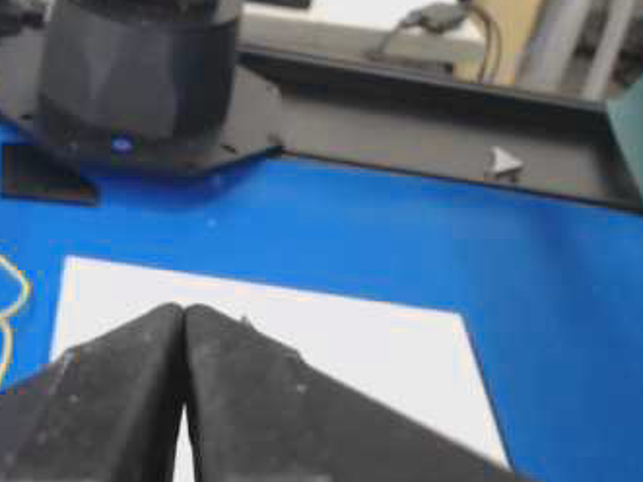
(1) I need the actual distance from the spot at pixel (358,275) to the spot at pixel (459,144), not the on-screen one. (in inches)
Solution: about 8.8 in
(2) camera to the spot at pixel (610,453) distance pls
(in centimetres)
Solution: about 62.2 cm
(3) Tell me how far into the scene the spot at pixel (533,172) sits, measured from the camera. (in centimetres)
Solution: about 89.0 cm
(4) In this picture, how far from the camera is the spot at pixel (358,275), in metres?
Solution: about 0.712 m
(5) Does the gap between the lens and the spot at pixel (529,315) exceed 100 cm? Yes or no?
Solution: no
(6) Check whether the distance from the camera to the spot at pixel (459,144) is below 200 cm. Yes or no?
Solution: yes
